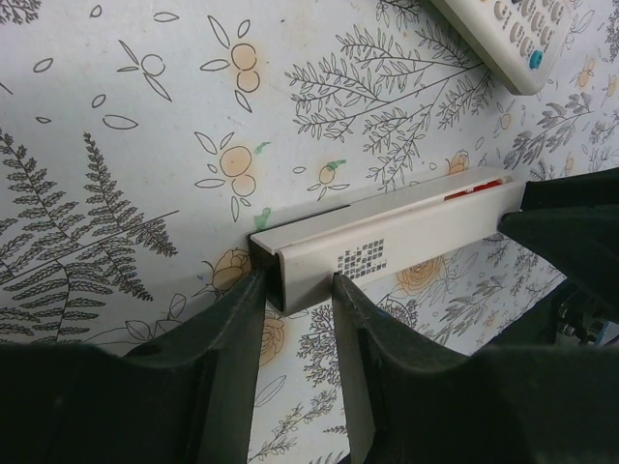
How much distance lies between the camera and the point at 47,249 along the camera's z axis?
0.385ft

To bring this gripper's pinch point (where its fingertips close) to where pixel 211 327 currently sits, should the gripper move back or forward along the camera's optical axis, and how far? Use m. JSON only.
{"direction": "back", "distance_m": 0.060}

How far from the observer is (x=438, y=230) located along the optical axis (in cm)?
17.7

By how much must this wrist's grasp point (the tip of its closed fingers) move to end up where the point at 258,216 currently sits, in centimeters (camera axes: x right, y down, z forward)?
(-1.6, -2.6, 0.5)

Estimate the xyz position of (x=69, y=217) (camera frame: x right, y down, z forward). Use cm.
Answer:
(-7.3, -0.5, 11.8)

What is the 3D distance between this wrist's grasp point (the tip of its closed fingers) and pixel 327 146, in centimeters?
5.9

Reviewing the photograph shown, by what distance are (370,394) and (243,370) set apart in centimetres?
4.1

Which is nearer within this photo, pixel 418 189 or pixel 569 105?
pixel 418 189

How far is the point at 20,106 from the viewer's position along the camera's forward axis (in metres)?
0.104

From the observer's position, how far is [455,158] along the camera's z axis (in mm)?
209

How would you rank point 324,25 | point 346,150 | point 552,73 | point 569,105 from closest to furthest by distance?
point 324,25
point 346,150
point 552,73
point 569,105

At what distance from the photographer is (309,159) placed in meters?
0.159

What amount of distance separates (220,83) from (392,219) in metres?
0.086

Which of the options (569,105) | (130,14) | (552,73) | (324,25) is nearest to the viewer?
(130,14)

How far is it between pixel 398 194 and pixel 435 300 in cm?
9.0

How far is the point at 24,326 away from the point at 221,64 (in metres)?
0.108

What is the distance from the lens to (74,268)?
0.404ft

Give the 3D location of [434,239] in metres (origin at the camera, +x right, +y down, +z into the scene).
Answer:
(0.062, 0.002, 0.178)

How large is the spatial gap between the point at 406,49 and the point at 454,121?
5.1 cm

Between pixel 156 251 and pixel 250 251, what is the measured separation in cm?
3.7

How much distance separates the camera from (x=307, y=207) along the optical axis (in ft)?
0.543

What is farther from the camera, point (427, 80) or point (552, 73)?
point (552, 73)

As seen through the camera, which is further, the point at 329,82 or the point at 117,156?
the point at 329,82

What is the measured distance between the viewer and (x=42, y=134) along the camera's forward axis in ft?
0.356

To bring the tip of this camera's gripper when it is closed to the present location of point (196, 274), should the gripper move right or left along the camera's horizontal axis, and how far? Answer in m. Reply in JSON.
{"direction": "left", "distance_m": 0.039}

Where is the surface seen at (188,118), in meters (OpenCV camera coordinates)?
(-0.039, -0.040, 0.129)

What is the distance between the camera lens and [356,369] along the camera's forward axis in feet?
0.266
